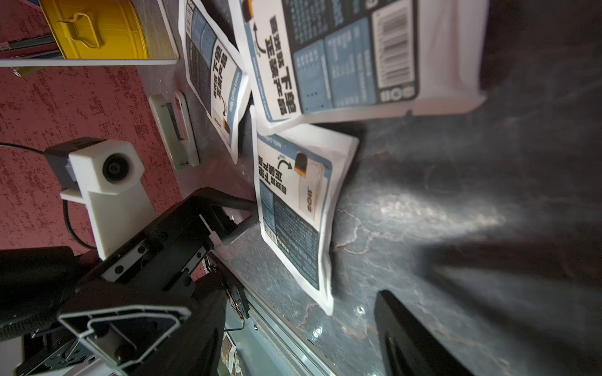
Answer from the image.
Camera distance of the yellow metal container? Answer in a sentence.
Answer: The yellow metal container appears at a camera distance of 0.343 m.
